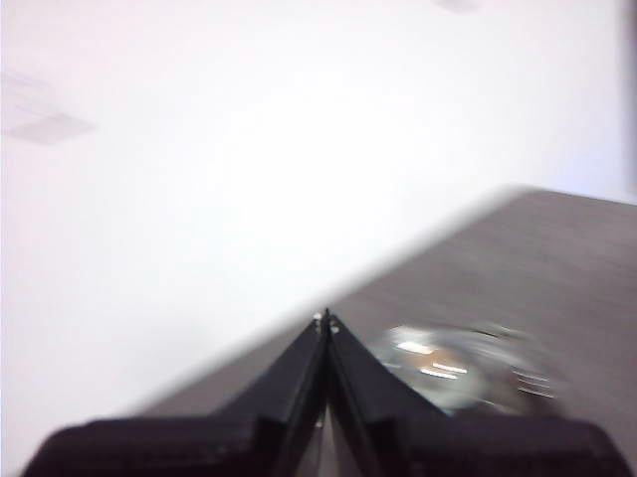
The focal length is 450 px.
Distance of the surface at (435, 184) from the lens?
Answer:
101.2 centimeters.
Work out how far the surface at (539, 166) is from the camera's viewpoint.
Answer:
114.7 centimeters.
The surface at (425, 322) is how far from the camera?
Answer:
79.2 centimeters.
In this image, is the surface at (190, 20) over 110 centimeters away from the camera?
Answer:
No.
